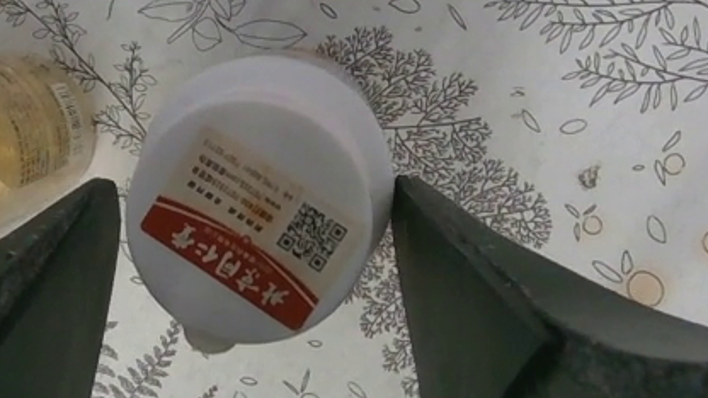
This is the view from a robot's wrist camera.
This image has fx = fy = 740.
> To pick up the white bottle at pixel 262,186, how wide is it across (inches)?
I'd say 1.8 in.
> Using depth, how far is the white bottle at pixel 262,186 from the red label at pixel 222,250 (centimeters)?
Close to 1.2 cm.
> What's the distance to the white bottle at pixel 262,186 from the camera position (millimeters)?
Close to 114 mm.
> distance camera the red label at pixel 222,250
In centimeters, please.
Somewhere near 11.5 cm.
